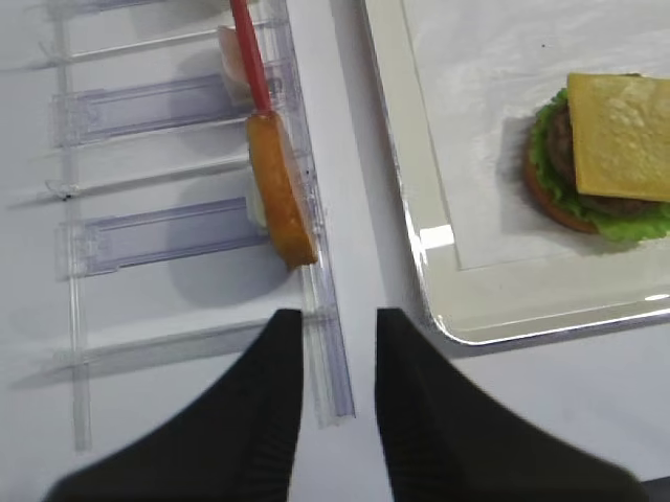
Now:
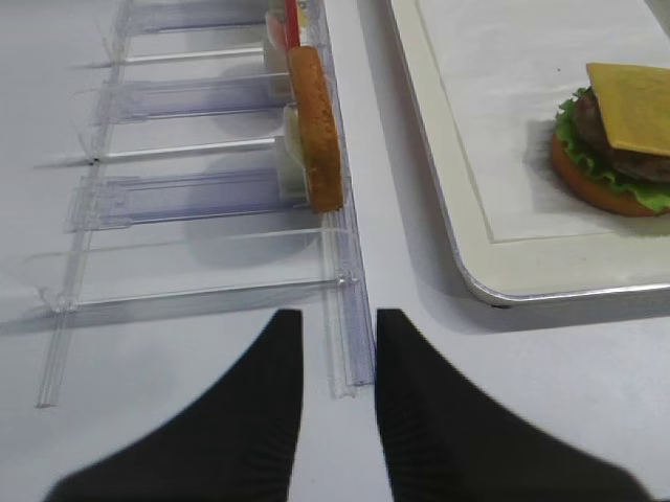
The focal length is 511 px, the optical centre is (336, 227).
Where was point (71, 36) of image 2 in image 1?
[4, 22]
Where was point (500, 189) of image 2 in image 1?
[470, 209]
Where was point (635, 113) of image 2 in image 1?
[608, 146]
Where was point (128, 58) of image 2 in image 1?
[71, 53]
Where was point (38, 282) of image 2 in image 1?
[46, 336]
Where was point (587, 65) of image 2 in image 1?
[568, 76]
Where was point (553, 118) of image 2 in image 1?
[530, 115]
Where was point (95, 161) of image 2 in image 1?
[68, 197]
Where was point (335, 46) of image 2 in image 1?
[298, 20]
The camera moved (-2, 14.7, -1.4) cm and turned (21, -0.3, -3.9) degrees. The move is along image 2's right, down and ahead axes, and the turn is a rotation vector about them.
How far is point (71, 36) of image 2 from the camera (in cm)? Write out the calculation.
In image 1: (4, 22)
Lens distortion: small
Corrected for the turn = (4, 22) rotated by (-21, 0.3, 3.9) degrees = (41, 200)
Disparity in y = 200 − 36 = 164 px
Pixels from centre = 200 − 227 = -27 px
Depth = (focal length × move down − pixels from centre × move ahead) ÷ disparity = (511 × 14.7 − (-27) × (-1.4)) ÷ 164 = (7511.7 − 37.8) ÷ 164 = 7473.9 ÷ 164 = 45.6 cm
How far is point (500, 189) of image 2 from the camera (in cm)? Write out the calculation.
In image 1: (470, 209)
Lens distortion: small
Corrected for the turn = (470, 209) rotated by (-21, 0.3, 3.9) degrees = (475, 413)
Disparity in y = 413 − 189 = 224 px
Pixels from centre = 413 − 227 = 186 px
Depth = (focal length × move down − pixels from centre × move ahead) ÷ disparity = (511 × 14.7 − 186 × (-1.4)) ÷ 224 = (7511.7 − (-260.4)) ÷ 224 = 7772.1 ÷ 224 = 34.7 cm
